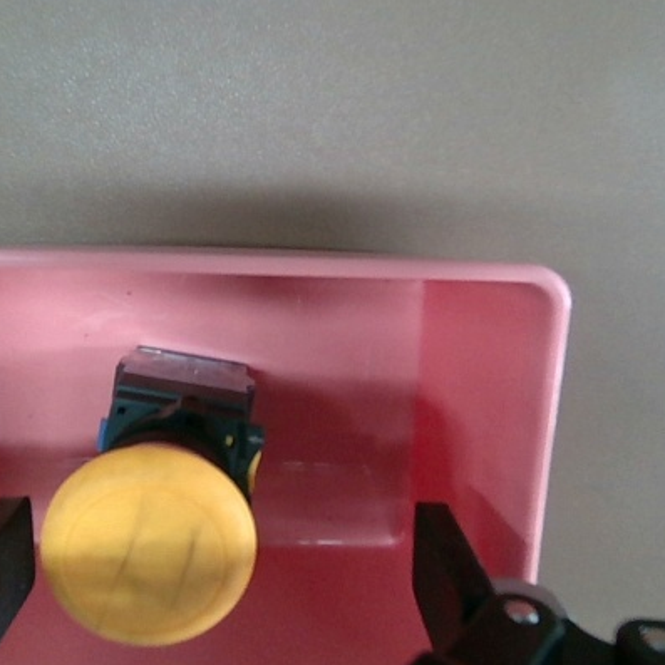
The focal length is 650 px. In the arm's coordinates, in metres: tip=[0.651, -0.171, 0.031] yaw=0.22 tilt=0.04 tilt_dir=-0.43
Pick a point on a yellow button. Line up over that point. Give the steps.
Yellow button: at (151, 531)
Where the gripper would land: (229, 518)
Offset right in the picture: about -0.012 m
Offset up in the picture: about 0.022 m
Picture right, in the arm's axes = (cos(yaw), sin(yaw)) = (cos(0.22), sin(0.22)) = (0.976, 0.218)
Picture up, in the arm's axes = (-sin(yaw), cos(yaw)) = (-0.218, 0.976)
Move = offset right * picture right + offset up * picture up = -0.012 * (0.976, 0.218) + 0.022 * (-0.218, 0.976) = (-0.017, 0.019) m
Target = tip + move = (0.651, -0.171) + (-0.017, 0.019) = (0.634, -0.152) m
Length of the move = sqrt((-0.017)^2 + 0.019^2) = 0.025 m
Lined up before moving (within 0.02 m)? 0.025 >= 0.02, so no
